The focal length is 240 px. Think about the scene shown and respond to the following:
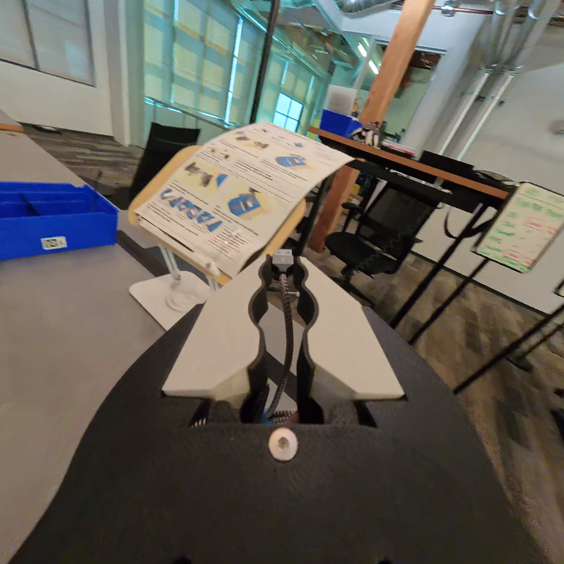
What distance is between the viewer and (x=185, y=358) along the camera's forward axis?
0.072 metres

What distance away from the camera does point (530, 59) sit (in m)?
2.790

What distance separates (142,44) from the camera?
3.867 metres

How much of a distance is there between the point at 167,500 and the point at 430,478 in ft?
0.160

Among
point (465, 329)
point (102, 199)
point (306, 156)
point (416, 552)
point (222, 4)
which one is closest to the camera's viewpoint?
point (416, 552)

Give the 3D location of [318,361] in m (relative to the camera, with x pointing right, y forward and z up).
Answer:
(0.011, 0.072, -0.024)

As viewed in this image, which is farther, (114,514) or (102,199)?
(102,199)

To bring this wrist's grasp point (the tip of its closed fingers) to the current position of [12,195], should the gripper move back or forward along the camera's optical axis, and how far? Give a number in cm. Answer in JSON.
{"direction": "forward", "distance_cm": 45.6}

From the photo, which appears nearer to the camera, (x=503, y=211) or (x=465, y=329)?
(x=503, y=211)

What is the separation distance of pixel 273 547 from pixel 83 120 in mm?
5970

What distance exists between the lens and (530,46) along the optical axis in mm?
2367

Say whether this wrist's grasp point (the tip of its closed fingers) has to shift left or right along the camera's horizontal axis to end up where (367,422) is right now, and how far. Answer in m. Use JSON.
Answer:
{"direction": "right", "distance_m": 0.021}

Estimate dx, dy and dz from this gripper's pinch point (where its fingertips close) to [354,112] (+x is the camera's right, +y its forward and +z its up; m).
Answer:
(0.430, 1.248, 0.986)

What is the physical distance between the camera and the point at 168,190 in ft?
1.658

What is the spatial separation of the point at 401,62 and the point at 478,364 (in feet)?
8.619

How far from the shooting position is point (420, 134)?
10.185 feet

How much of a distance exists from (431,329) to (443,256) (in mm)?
961

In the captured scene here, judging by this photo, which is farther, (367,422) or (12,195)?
(12,195)

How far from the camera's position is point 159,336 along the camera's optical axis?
1.554 ft

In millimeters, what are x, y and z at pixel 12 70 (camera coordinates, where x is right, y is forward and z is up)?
(-3703, 3248, 2901)

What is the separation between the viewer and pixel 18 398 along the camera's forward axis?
329mm

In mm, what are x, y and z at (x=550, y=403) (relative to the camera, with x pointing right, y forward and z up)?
(2119, 1865, -960)

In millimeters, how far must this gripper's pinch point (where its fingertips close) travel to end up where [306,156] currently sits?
461

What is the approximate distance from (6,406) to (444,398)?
0.504 m

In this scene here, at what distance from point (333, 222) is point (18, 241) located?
2.601 meters

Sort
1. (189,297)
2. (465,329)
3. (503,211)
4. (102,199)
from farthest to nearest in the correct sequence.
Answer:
1. (465,329)
2. (503,211)
3. (102,199)
4. (189,297)

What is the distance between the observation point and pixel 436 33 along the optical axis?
8.929ft
